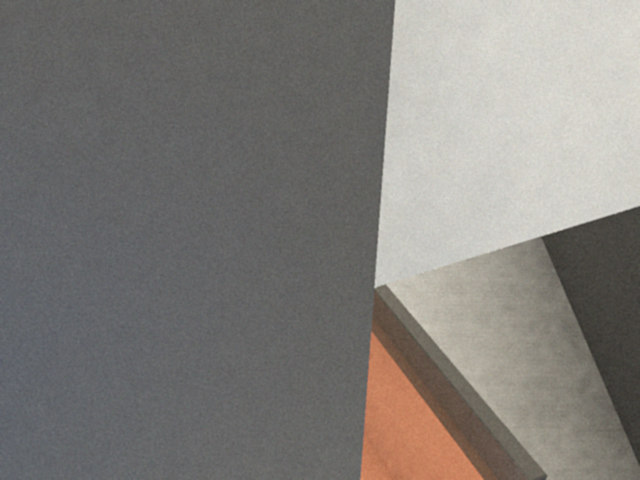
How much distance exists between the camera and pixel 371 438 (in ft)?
1.922

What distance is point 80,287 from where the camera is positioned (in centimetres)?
16.6

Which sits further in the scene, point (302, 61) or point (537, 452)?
point (537, 452)

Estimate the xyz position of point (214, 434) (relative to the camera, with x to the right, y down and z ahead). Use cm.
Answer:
(-3.2, 6.0, 21.6)

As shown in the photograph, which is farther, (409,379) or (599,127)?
(409,379)

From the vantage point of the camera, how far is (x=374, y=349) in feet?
1.745

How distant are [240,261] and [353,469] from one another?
0.385 ft

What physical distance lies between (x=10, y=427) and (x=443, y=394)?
33.1 cm

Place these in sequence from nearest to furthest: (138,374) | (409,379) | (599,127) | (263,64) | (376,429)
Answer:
1. (263,64)
2. (138,374)
3. (599,127)
4. (409,379)
5. (376,429)

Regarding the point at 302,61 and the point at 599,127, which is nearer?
the point at 302,61

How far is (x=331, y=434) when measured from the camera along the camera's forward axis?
0.243m

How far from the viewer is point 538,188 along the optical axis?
25.8cm

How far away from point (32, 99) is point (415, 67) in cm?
11.0

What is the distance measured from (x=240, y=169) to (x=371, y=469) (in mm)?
450

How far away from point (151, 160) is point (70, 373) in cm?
6.2

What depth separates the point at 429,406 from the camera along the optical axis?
1.544 ft

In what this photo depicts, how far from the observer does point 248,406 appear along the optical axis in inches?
8.49

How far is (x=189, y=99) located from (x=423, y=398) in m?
0.366

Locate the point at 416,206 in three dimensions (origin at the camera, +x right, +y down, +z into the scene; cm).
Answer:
(3.2, -1.1, 23.6)

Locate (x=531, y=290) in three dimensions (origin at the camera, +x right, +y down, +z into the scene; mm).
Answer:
(233, 56, 773)

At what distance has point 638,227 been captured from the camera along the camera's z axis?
23.47 inches

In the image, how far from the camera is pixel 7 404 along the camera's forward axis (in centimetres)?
17.5

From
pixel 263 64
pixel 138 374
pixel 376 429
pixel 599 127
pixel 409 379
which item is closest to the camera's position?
pixel 263 64
